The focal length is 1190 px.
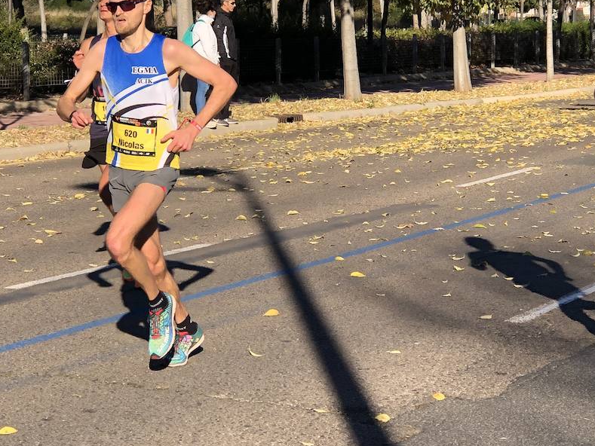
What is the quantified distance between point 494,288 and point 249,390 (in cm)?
277

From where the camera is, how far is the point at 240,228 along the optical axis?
1069cm

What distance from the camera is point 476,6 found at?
3116 cm

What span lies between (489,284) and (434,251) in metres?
1.27

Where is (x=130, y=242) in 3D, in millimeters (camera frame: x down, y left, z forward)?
(99, 838, 6007)

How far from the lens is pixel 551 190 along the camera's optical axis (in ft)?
42.2

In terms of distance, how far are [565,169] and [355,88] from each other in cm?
1367

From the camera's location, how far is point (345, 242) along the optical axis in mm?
9907

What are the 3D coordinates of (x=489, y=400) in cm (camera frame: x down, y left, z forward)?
(85, -92, 570)

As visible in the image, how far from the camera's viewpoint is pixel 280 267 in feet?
29.2

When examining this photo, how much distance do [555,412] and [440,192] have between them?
7.40 metres

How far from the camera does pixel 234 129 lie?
20.7 m

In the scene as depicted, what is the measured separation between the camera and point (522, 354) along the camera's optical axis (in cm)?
650

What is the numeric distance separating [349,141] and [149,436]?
1411 centimetres

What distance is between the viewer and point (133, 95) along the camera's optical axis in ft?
20.2

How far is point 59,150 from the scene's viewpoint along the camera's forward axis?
18.1 metres

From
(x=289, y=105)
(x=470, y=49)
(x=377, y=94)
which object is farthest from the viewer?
(x=470, y=49)

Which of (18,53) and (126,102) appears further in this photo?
(18,53)

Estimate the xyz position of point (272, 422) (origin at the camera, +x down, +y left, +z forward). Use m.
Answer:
(0.90, 0.11, 5.41)

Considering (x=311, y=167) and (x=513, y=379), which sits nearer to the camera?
(x=513, y=379)

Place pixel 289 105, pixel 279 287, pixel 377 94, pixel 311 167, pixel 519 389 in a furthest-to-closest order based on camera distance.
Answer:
pixel 377 94
pixel 289 105
pixel 311 167
pixel 279 287
pixel 519 389

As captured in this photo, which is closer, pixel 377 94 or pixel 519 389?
pixel 519 389

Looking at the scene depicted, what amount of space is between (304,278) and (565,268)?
6.39 feet
